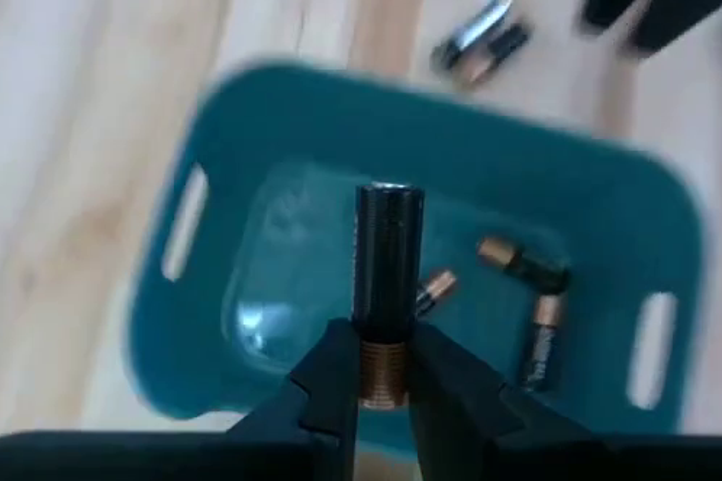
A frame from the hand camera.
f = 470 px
Judging from the image, the dark cylindrical battery at (389, 203) is about 0.03m long.
Of the dark cylindrical battery at (389, 203) and the darker blue-teal bin, the one sitting further away is the darker blue-teal bin.
